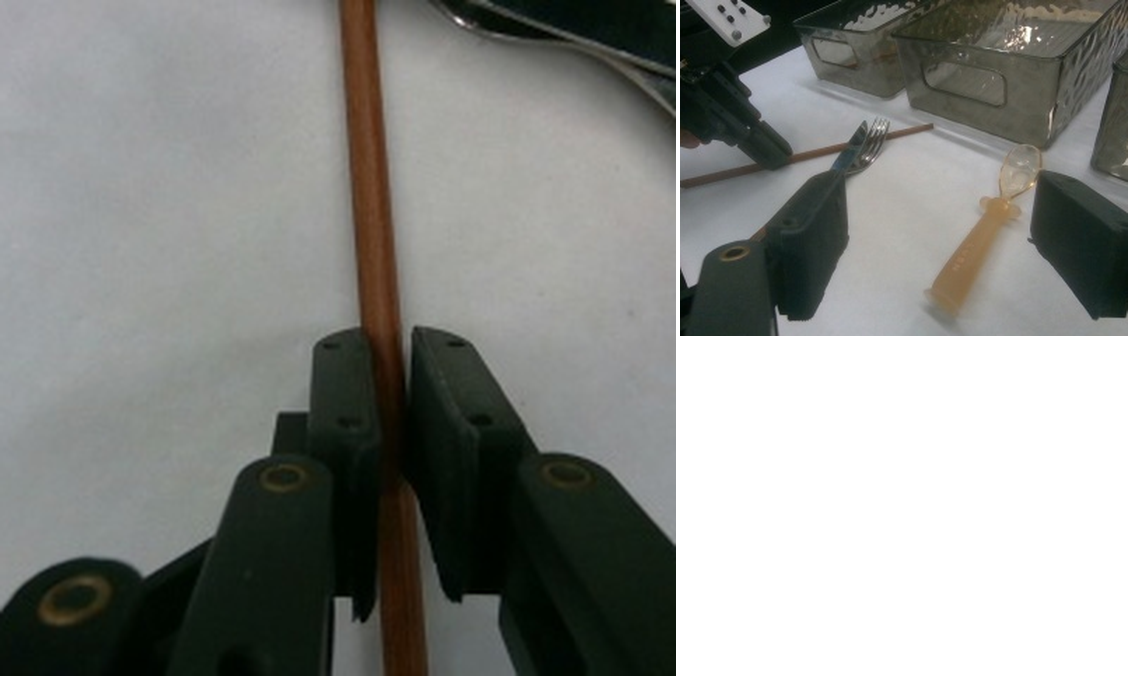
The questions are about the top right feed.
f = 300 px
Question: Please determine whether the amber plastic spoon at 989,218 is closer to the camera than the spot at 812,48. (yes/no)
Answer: Yes.

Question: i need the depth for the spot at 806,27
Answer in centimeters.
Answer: Approximately 36.1 cm.

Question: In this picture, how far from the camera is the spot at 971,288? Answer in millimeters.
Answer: Approximately 170 mm.

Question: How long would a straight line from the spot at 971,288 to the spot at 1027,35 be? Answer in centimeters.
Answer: Approximately 34.5 cm.

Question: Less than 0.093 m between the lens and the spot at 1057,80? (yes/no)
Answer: No.

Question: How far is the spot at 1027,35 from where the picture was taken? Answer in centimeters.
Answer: Approximately 38.7 cm.

